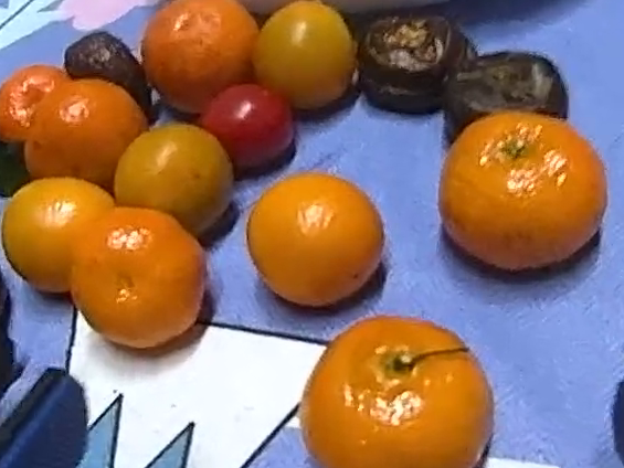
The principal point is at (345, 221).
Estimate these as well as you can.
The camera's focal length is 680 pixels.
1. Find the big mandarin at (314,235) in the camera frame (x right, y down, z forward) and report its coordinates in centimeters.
(-0.8, 1.3, 16.8)
